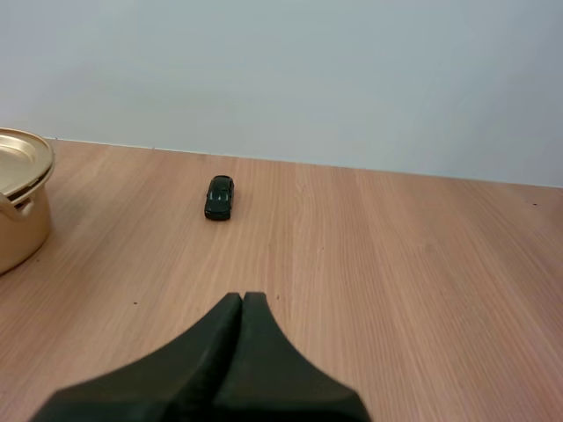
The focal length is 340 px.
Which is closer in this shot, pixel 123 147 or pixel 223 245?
pixel 223 245

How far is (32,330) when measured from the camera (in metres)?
0.24

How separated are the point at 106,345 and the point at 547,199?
55.2 centimetres

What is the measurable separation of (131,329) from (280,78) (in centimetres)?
32.4

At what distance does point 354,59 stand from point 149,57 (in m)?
0.25

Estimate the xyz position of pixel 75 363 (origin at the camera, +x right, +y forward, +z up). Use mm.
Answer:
(-137, 221, -98)

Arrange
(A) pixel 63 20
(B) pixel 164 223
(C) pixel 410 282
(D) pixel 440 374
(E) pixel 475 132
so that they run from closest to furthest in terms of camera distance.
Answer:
(D) pixel 440 374
(C) pixel 410 282
(B) pixel 164 223
(A) pixel 63 20
(E) pixel 475 132

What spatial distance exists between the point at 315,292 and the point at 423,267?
0.12 meters

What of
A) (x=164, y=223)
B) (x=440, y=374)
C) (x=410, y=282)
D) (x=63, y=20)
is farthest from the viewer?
(x=63, y=20)

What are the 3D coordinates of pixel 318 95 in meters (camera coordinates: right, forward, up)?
(0.045, 0.432, 0.151)

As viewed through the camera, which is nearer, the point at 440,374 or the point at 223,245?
the point at 440,374

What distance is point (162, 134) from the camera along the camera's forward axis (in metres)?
0.47

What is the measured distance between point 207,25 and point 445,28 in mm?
272

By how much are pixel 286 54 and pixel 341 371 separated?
13.65 inches

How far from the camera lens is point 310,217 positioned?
0.38 m

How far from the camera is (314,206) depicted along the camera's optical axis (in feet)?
1.31

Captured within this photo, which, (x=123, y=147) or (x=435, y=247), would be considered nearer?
(x=435, y=247)

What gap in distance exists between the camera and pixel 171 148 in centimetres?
48.0

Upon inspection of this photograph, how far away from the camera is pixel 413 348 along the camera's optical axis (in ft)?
0.83

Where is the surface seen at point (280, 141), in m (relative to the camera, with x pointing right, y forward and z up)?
(-0.005, 0.470, 0.100)

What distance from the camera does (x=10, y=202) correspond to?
242 millimetres

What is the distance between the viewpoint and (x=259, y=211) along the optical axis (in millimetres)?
381

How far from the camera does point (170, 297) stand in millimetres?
273
